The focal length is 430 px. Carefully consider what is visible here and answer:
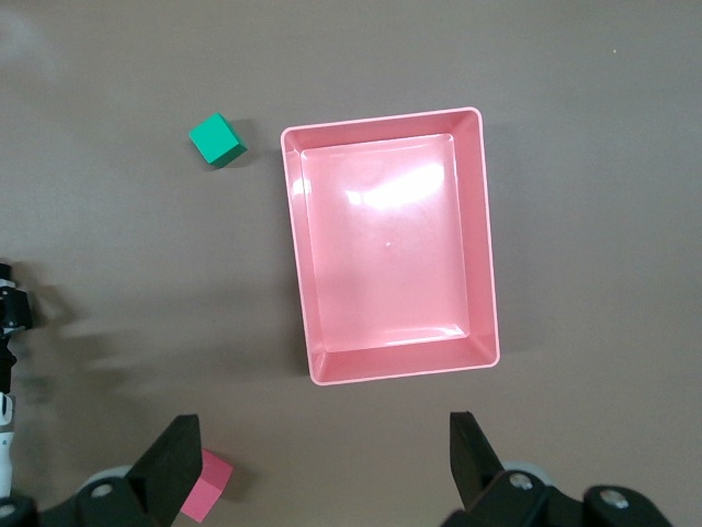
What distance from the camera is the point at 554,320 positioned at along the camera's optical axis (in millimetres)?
620

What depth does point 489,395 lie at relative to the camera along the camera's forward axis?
0.635m

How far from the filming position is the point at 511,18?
1.866ft

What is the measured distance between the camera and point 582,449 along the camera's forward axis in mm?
644

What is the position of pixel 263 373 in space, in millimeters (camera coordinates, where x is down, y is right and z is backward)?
(162, -134, -634)

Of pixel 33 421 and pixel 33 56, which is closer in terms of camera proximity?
pixel 33 56

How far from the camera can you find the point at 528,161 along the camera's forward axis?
0.592m

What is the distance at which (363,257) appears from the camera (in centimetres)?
61.1

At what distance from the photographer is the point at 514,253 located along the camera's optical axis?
0.608 m

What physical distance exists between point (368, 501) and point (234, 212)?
486mm

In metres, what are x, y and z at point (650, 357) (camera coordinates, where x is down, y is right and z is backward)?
(0.137, 0.442, -0.625)

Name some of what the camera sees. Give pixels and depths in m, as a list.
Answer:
- pink tray (487, 242): 0.530 m

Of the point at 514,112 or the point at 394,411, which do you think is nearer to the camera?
the point at 514,112

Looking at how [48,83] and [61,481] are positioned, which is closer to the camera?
[48,83]

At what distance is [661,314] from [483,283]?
0.291 meters

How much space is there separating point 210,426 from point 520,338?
1.593ft

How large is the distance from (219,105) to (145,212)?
185 millimetres

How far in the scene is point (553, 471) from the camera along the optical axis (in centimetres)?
64.9
